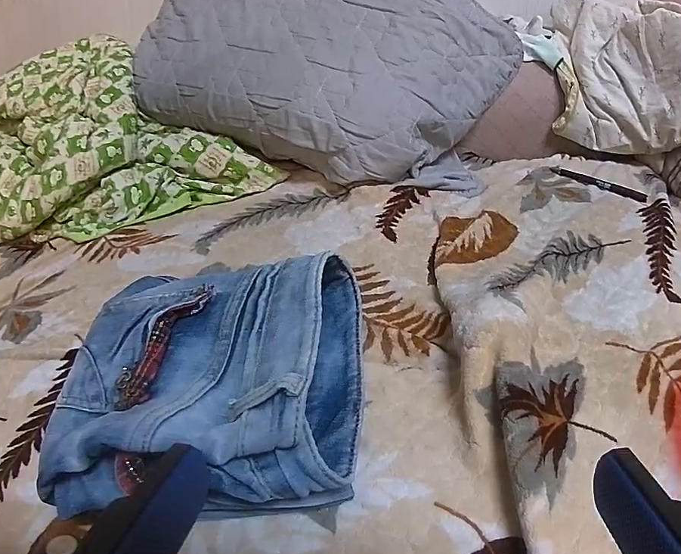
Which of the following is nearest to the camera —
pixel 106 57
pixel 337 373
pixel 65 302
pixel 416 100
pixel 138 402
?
pixel 138 402

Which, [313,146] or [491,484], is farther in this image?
[313,146]

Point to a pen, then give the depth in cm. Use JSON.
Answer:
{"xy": [601, 183], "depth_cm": 59.3}

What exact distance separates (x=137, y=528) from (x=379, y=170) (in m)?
0.548

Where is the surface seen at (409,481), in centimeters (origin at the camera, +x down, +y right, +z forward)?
(12.9, 4.1, 27.1)

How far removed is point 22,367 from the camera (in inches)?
14.83

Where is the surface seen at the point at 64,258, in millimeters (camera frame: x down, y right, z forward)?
(-30, -362, 532)

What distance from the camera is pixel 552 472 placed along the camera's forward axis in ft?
0.827

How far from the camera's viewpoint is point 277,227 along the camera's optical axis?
0.554m

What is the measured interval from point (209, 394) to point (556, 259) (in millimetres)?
364

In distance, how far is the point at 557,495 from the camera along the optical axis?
0.238 metres

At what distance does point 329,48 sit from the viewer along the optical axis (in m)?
0.589

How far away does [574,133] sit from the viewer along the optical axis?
656 millimetres

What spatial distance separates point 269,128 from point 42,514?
51.7 cm

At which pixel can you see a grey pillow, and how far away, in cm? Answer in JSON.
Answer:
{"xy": [320, 56], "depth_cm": 58.7}

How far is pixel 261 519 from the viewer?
255 mm

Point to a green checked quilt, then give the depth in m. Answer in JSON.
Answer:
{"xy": [63, 163], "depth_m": 0.559}

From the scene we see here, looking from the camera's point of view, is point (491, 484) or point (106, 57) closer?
point (491, 484)

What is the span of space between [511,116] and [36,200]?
0.726 m

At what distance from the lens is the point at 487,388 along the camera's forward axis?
29.4 centimetres
